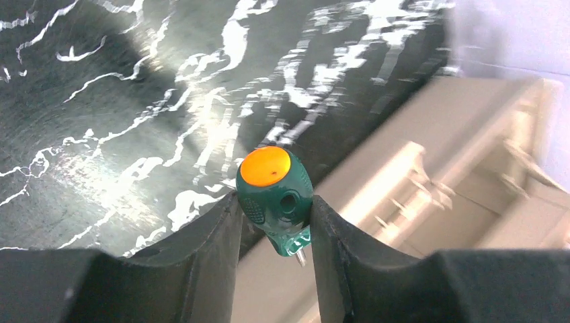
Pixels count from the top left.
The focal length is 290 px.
What's the depth of point 29,216 in this frame? Report lengths in millimeters. Answer in JSON. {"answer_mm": 190}
Under 300 millimeters from the camera, point 18,37? Answer in JSON. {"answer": true}
Determine the distance from point 481,145 to point 29,216. Report lengths in millimeters. Answer in JSON. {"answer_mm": 351}
